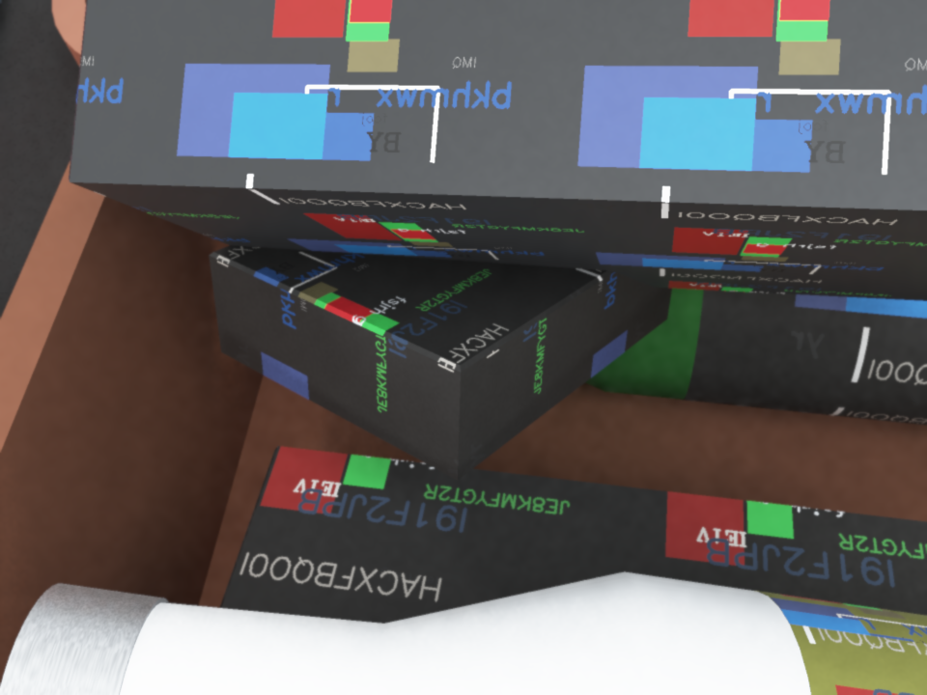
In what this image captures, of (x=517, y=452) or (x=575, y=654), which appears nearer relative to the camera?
(x=575, y=654)

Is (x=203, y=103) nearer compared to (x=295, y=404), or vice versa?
(x=203, y=103)

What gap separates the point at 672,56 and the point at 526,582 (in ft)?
0.401

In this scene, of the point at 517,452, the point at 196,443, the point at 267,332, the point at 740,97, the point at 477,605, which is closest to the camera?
the point at 740,97

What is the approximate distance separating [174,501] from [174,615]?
0.110m

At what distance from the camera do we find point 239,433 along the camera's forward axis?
301 millimetres

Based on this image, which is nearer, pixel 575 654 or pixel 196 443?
pixel 575 654

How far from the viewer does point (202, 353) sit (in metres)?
0.266

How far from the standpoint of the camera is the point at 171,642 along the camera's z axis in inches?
5.76

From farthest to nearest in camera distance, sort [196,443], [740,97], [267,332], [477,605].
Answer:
1. [196,443]
2. [267,332]
3. [477,605]
4. [740,97]

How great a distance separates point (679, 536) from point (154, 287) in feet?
0.455

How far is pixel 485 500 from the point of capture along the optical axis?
0.228 meters

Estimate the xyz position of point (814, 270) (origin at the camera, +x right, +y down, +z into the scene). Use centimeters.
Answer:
(6.9, -1.5, 18.7)

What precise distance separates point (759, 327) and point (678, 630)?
0.129 m

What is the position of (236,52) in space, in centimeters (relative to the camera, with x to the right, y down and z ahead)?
(-3.6, -4.7, 15.2)

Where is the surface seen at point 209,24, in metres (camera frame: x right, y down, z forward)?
(-0.041, -0.052, 0.153)

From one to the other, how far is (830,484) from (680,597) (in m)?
0.153

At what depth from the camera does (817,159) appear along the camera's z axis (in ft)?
0.436

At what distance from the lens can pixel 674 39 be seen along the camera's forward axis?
0.138m

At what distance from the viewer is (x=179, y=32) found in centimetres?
15.4

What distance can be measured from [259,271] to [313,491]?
0.192ft

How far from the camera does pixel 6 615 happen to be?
7.31 inches

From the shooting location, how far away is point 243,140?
0.493 ft
